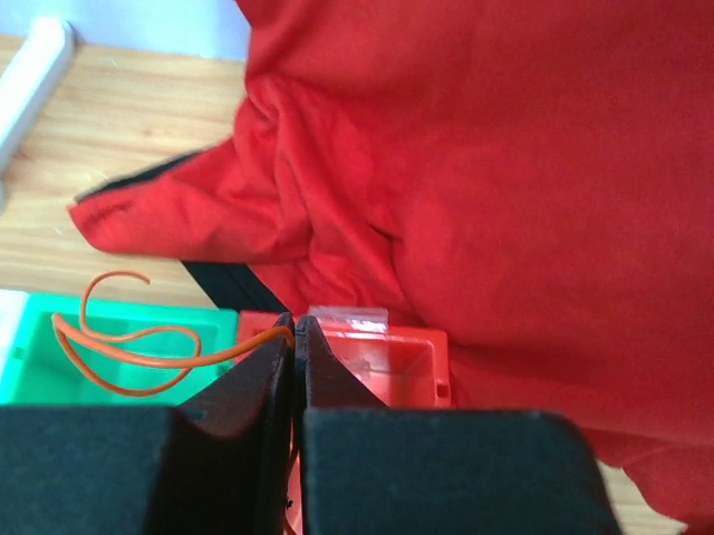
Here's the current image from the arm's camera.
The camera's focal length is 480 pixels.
the spot at pixel <277, 289> camera depth (mm)	345
distance from camera to the spot at pixel <590, 309> (mm)	201
depth of the spot at pixel <60, 64> (mm)	414
greater camera distance (the spot at pixel <408, 126>, the spot at pixel <575, 260>)	spot at pixel <408, 126>
the spot at pixel <454, 146> distance from viewpoint (mm)	271
depth at the spot at pixel <457, 294> (mm)	277
